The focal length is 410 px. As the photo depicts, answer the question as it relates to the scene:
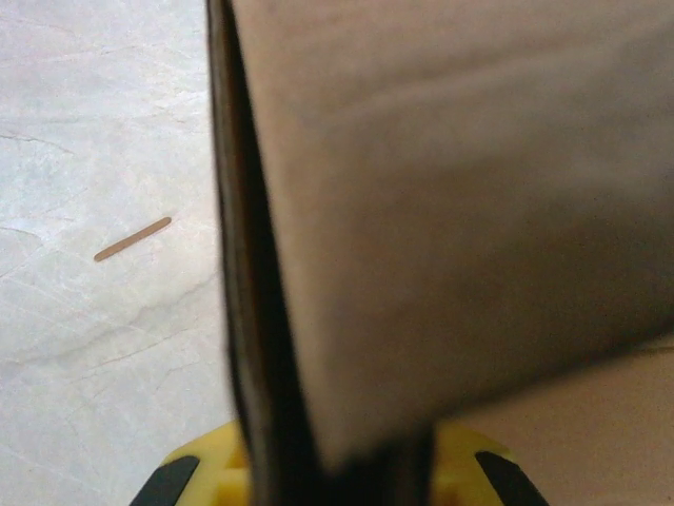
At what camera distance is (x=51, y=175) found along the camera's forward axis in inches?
8.77

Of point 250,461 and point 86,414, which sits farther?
point 86,414

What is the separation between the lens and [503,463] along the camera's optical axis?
0.200 feet

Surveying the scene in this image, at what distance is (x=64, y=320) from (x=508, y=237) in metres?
0.19

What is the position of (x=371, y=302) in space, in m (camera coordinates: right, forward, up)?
(0.013, 0.137, -0.016)

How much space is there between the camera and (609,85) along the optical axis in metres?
0.19

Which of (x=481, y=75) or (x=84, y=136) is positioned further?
(x=84, y=136)

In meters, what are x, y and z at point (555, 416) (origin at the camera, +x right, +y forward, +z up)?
(0.083, 0.151, -0.060)

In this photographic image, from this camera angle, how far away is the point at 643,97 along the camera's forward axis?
0.609 ft

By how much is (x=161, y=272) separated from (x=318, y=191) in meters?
0.09

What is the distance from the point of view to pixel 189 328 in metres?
0.18

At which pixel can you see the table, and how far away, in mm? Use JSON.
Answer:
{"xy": [94, 116], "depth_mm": 244}

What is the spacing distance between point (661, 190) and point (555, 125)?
48 mm

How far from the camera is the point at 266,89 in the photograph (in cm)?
18.5

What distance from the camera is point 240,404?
165mm

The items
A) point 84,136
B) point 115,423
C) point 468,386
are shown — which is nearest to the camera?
point 468,386

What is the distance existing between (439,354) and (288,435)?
0.08 metres

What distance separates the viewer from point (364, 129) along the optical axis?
0.17m
